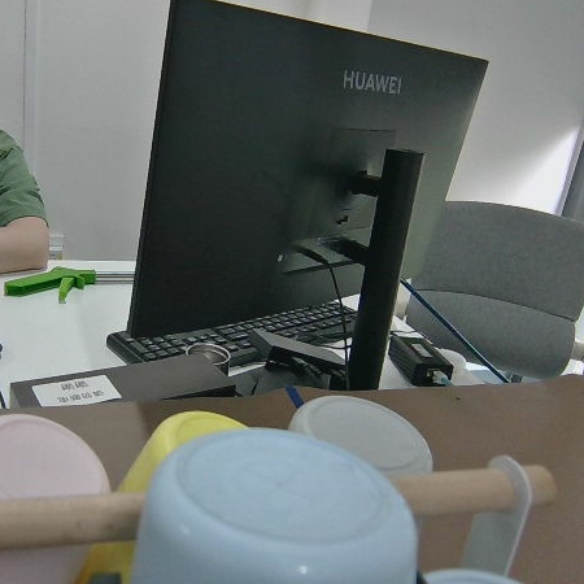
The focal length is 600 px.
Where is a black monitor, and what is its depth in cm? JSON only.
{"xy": [282, 107], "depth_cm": 58.2}
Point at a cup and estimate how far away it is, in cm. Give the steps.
Pixel: (216, 353)
Edge pixels: (192, 344), (229, 363)
Size in the image = √((229 − 192)² + (363 − 344)²) = 42 px
True size ≈ 5.5 cm
Distance from the camera = focal length × true size / size in the image = 600 × 5.5 / 42 = 78.6 cm
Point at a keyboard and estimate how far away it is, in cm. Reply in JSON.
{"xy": [316, 325], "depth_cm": 97.1}
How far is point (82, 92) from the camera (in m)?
2.249
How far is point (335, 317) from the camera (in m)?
1.011
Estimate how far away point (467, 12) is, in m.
1.828
